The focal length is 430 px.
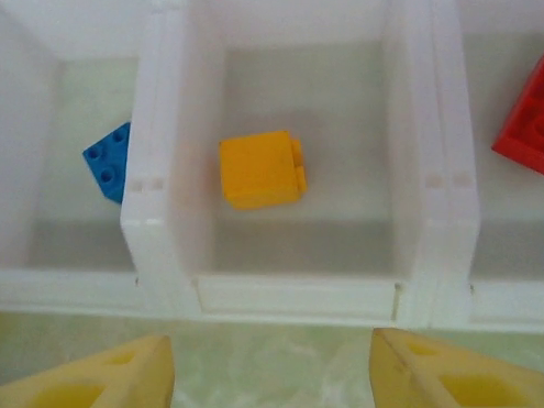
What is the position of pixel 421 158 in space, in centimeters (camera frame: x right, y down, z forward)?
(5.8, -1.8, 16.7)

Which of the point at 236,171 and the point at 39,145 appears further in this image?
the point at 39,145

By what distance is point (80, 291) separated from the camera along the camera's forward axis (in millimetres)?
215

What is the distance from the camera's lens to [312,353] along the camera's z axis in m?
0.231

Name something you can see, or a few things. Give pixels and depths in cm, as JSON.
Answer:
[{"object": "blue brick", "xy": [108, 163], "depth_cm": 22.8}, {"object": "orange brick", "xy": [262, 168], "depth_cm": 22.1}]

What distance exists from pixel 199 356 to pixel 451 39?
0.661 ft

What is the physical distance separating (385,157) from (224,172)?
9.3cm

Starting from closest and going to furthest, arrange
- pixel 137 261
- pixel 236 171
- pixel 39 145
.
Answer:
pixel 137 261 → pixel 236 171 → pixel 39 145

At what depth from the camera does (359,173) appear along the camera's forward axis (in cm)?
24.7

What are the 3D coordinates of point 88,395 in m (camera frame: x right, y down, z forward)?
(-0.031, 0.032, 0.072)

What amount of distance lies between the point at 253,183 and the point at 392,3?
0.378 ft

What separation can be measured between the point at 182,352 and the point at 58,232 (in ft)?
0.358

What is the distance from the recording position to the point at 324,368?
9.00 inches

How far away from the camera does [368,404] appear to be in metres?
0.222

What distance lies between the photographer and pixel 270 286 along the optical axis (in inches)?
7.75

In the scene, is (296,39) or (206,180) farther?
(296,39)

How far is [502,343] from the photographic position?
21.9cm

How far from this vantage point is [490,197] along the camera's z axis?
0.767ft
